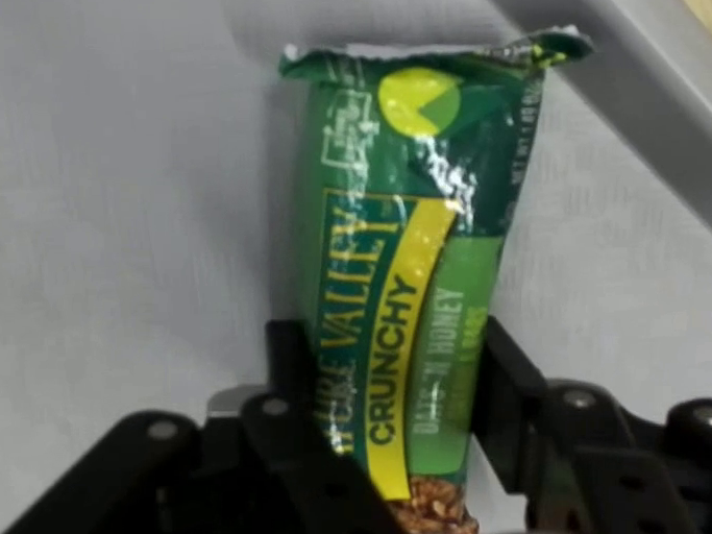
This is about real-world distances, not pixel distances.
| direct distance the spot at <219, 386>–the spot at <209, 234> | 3.8 centimeters |
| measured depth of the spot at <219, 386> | 17.7 centimeters |
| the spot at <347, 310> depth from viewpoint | 14.5 centimeters |
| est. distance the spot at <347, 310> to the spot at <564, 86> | 6.8 centimeters |
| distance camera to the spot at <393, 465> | 15.7 centimeters |
